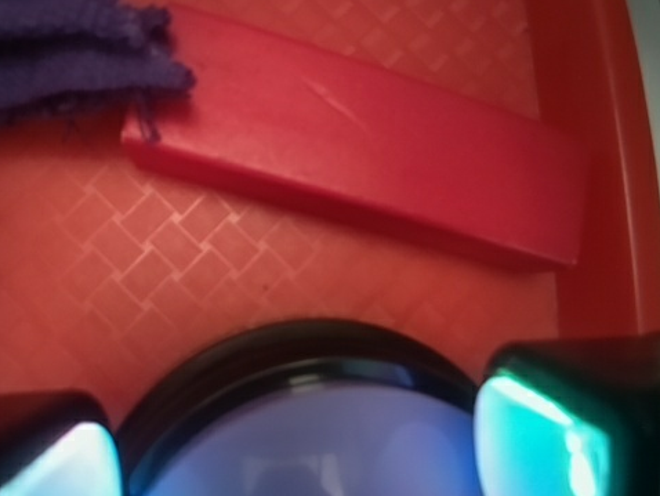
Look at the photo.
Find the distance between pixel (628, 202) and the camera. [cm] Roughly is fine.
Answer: Approx. 10cm.
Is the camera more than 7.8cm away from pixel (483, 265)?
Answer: Yes.
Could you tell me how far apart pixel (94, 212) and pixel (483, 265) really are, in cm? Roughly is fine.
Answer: Approx. 9cm.
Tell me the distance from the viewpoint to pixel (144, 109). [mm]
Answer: Approx. 85mm.
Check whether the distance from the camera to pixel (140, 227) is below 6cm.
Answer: No.
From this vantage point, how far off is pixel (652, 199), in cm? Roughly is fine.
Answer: Approx. 10cm.
